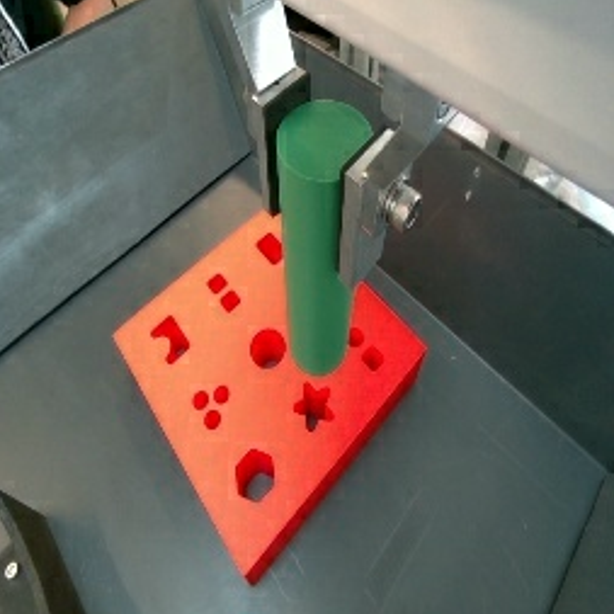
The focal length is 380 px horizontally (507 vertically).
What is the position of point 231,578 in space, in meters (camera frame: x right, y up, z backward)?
(-0.066, -0.180, -0.330)

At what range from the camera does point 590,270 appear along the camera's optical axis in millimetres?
328

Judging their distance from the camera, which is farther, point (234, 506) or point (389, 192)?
point (234, 506)

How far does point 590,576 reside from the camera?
314 mm

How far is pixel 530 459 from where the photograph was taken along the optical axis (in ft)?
1.229

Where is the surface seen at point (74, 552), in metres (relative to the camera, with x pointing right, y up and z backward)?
(-0.214, -0.169, -0.340)

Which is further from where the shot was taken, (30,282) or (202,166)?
(202,166)

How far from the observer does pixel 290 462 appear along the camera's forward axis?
326 mm

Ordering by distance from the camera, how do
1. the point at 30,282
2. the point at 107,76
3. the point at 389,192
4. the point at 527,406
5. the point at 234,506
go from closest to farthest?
the point at 389,192 < the point at 234,506 < the point at 527,406 < the point at 30,282 < the point at 107,76

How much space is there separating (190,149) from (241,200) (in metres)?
0.092

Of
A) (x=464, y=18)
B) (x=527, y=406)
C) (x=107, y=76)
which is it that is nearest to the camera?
(x=464, y=18)

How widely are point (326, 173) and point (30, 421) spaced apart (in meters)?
0.430

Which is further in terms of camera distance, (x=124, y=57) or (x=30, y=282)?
(x=124, y=57)

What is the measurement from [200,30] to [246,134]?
127 millimetres

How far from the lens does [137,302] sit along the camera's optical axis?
0.464 metres

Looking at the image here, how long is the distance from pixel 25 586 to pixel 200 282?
258 mm

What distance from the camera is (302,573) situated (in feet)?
1.088

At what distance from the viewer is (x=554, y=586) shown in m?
0.327

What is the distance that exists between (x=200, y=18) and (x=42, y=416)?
451 millimetres

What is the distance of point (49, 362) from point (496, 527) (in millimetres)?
487

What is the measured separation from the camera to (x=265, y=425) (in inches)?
13.40

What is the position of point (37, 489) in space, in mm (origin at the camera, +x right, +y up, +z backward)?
(-266, -135, -365)

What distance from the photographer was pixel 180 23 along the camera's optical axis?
1.750 ft
